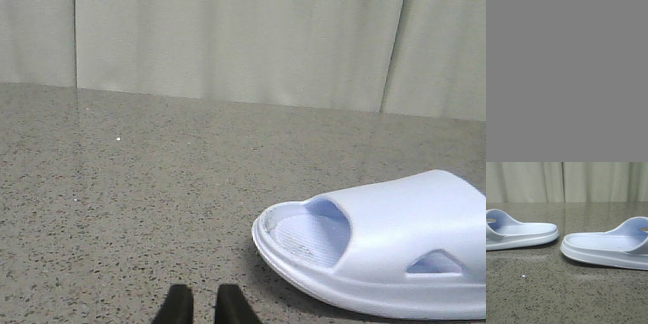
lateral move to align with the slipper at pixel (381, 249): Right: 0.092 m.
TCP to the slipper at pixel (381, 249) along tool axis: 0.100 m.
